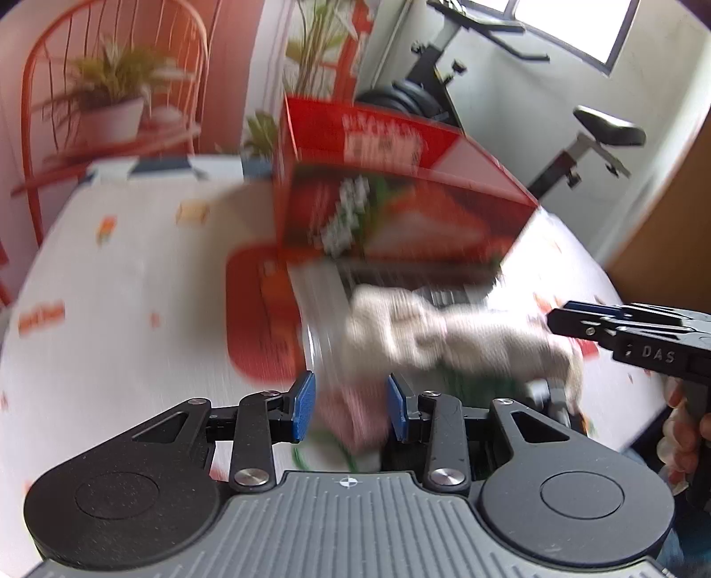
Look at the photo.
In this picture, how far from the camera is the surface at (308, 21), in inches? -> The surface at (308, 21) sits about 23.7in away.
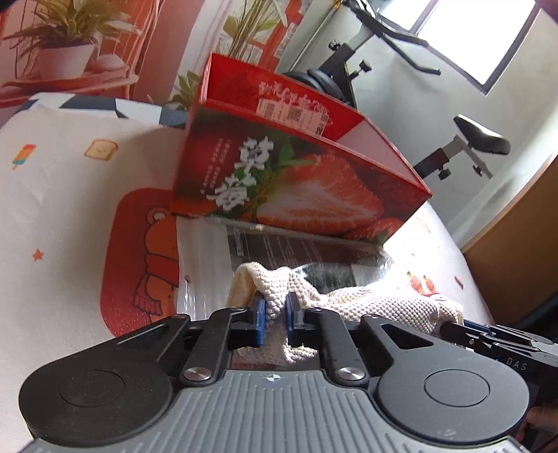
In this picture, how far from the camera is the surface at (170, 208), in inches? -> The surface at (170, 208) sits about 10.1in away.
